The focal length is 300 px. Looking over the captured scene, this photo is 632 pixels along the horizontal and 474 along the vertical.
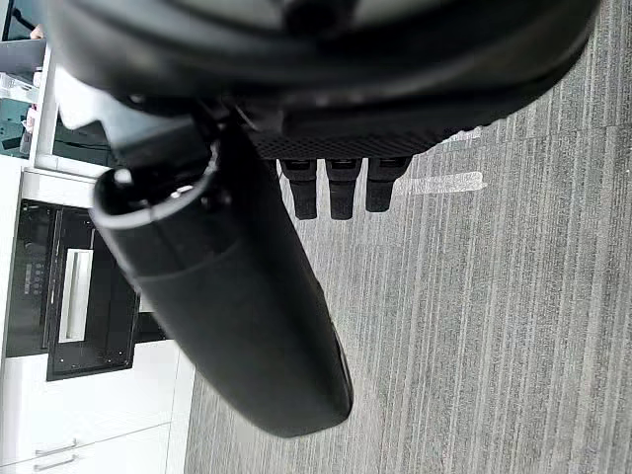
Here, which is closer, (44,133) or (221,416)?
(44,133)

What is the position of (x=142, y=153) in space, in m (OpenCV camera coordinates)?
(-0.029, -0.014, 0.048)

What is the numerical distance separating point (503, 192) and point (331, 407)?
0.65m

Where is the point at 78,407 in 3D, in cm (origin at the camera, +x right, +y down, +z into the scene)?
(-102.0, 69.1, 123.6)

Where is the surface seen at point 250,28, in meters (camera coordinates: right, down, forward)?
(-0.009, -0.028, 0.038)

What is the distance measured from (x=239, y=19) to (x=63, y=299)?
4.844 feet

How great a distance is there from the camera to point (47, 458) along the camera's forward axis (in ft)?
3.85

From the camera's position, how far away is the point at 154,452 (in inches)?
58.15

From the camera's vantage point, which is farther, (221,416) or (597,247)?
(221,416)

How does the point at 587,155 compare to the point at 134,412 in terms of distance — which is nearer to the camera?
the point at 587,155

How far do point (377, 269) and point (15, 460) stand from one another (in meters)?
1.57

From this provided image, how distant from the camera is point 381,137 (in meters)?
0.08

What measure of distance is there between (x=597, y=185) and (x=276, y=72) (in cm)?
64.7

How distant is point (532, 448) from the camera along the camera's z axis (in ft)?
1.74

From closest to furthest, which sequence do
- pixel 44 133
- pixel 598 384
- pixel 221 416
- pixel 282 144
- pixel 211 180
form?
pixel 211 180 < pixel 282 144 < pixel 598 384 < pixel 44 133 < pixel 221 416

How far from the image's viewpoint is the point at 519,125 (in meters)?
0.57

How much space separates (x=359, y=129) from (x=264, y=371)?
0.173ft

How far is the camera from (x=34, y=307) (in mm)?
1083

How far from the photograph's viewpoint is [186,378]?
1.53 meters

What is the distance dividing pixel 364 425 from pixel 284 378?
881mm

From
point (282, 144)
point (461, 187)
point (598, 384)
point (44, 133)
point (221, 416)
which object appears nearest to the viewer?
point (282, 144)

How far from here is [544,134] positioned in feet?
1.78

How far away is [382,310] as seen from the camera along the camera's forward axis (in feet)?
2.55
